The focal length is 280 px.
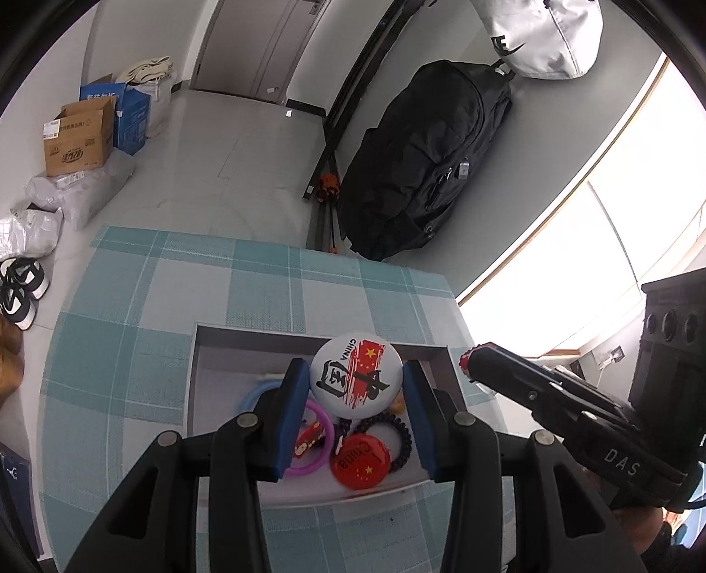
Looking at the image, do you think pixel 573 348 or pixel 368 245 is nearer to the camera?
pixel 368 245

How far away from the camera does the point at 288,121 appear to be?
1710mm

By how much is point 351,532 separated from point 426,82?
62.1cm

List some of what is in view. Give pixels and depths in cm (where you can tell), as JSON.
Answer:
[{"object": "open grey cardboard box", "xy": [206, 384], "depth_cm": 16.3}, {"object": "pale blue plastic ring", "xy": [256, 395]}, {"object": "purple plastic bangle", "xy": [309, 442]}, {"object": "black coiled hair tie", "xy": [397, 436]}, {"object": "red round badge marked China", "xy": [361, 461], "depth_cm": 16.5}]

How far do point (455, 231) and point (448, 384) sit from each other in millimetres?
380

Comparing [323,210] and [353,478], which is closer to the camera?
[353,478]

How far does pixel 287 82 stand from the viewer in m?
1.745

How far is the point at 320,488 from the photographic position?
0.150 meters

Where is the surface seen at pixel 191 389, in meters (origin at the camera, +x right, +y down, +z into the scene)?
(-0.084, 0.052, 0.117)

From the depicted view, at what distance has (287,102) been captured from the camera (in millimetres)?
1898

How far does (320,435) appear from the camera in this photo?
15.5 cm

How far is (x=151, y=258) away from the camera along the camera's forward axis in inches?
8.02

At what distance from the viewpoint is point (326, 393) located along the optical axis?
113 mm

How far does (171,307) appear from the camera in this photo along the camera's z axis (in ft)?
0.616

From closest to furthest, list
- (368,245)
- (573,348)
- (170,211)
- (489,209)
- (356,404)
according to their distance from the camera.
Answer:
(356,404)
(489,209)
(368,245)
(170,211)
(573,348)

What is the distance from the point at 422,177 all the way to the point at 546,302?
44.7 centimetres

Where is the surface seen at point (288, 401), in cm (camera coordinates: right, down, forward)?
(-2.2, 3.9, 8.5)

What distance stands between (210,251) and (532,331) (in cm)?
84.6
